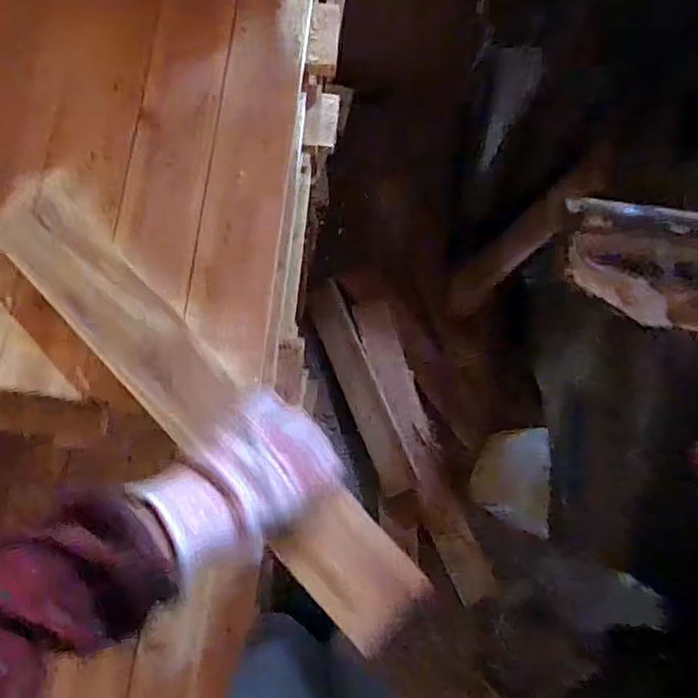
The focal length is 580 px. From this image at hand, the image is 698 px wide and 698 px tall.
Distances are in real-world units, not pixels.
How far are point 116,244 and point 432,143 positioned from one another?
0.921m

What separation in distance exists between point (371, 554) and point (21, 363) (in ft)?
1.208

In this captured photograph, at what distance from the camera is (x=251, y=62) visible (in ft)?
2.049

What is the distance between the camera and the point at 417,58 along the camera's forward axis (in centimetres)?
130.5

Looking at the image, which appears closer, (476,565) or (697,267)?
(697,267)

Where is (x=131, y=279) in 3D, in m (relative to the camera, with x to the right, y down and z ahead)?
(-0.207, -0.066, 0.544)

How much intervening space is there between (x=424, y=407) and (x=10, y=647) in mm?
1065

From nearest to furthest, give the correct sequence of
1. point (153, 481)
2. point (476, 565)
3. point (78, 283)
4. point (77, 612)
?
point (77, 612) < point (153, 481) < point (78, 283) < point (476, 565)

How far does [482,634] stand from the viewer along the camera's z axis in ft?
4.066

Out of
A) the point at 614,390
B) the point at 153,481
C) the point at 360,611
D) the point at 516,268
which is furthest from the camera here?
the point at 516,268

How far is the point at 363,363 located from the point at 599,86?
2.319 feet

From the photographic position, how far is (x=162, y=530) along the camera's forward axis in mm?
380

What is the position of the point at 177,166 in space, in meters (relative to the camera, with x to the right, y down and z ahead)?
(-0.177, -0.187, 0.596)

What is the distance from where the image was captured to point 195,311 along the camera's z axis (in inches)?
21.91

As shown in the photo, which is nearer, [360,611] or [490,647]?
[360,611]

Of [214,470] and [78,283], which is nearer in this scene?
[214,470]

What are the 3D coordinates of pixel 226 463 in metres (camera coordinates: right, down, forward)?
(-0.093, 0.087, 0.432)

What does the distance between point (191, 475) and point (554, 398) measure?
73.1 cm

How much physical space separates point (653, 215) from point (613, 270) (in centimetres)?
6.0

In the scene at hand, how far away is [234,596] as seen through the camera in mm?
865

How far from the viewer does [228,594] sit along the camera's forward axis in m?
0.862

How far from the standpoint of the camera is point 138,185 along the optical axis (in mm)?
586

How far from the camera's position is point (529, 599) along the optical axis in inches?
49.45
